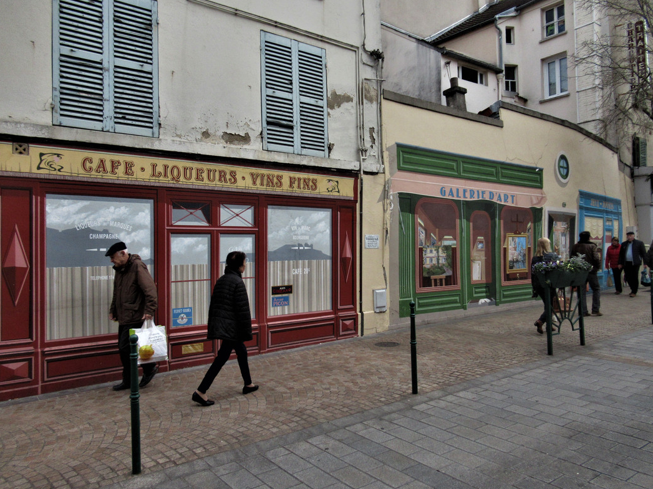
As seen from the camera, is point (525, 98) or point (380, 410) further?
point (525, 98)

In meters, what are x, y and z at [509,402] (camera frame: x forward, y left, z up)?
(5.00, -2.02, -1.75)

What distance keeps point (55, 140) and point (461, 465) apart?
581 centimetres

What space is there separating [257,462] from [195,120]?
501 cm

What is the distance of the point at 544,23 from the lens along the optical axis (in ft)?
74.5

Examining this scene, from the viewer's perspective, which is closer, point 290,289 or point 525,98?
point 290,289

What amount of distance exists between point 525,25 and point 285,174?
71.3ft

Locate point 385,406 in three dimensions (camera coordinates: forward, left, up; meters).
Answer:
(4.92, -0.64, -1.76)

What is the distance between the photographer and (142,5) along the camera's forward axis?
6.48m

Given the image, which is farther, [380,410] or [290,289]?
[290,289]

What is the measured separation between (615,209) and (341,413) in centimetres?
1691

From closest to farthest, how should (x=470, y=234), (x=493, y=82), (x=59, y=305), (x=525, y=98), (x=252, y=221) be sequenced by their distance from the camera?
(x=59, y=305)
(x=252, y=221)
(x=470, y=234)
(x=493, y=82)
(x=525, y=98)

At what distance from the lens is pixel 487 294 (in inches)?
462

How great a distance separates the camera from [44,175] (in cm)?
561

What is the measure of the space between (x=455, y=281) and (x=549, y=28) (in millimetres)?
18406

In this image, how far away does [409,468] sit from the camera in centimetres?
354

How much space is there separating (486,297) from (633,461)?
8.29 m

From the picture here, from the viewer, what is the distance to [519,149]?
12639 millimetres

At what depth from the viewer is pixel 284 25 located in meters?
7.87

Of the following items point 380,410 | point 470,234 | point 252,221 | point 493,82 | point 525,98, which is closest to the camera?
point 380,410

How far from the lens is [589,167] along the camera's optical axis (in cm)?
1556

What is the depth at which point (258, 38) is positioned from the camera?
7567 mm

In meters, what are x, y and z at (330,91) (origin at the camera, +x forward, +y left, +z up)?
(8.51, -0.08, 2.87)
